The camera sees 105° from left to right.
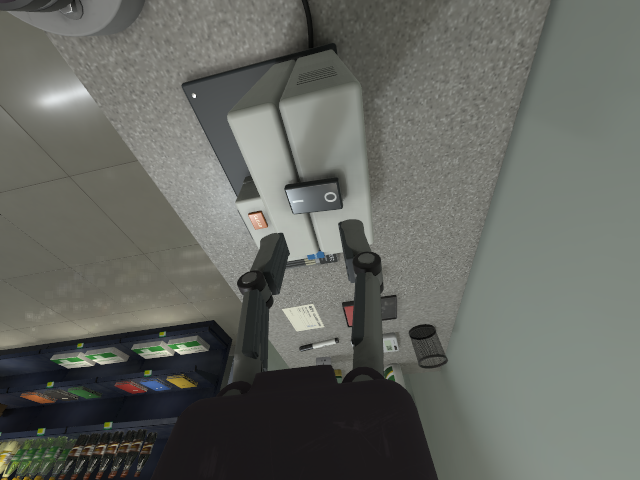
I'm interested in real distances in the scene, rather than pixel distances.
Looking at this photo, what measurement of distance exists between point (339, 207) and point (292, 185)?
0.034 meters

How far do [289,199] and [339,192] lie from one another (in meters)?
0.034

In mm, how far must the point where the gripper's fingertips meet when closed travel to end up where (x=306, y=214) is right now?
58

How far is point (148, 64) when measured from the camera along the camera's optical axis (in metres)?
0.308

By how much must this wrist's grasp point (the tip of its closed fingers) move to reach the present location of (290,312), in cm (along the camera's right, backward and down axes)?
(-7.8, -55.4, 19.5)

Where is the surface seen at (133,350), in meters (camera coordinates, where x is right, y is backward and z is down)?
(-1.747, -2.295, 1.035)

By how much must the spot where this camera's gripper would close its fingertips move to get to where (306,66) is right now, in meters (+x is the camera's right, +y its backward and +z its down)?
(-0.008, -0.083, -0.158)

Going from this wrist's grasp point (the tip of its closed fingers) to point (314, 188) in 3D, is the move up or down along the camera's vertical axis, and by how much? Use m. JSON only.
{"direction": "up", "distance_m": 0.040}

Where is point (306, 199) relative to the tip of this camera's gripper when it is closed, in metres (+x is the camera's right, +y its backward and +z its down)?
(-0.005, -0.033, -0.034)

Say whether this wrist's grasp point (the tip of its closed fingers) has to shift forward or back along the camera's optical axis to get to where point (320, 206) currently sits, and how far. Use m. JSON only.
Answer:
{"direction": "forward", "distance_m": 0.036}

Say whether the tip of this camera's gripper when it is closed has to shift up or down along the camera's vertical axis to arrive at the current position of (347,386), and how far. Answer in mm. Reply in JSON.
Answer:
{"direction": "down", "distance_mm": 25}

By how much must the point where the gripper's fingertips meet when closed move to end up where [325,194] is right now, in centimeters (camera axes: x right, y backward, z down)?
(0.8, -2.9, -3.6)

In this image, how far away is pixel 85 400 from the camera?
2322 millimetres

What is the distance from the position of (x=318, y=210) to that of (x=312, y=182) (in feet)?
0.067

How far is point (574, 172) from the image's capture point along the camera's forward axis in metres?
0.290

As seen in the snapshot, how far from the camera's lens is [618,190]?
0.810 feet

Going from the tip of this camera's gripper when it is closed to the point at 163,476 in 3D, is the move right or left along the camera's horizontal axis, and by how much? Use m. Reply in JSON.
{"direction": "left", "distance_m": 0.025}

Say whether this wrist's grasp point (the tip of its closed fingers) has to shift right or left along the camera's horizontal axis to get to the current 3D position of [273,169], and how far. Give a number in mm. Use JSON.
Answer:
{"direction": "left", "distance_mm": 25}

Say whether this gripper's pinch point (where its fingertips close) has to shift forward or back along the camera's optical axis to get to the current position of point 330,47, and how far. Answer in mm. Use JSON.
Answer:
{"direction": "forward", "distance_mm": 158}

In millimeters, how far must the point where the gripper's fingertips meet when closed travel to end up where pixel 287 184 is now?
57
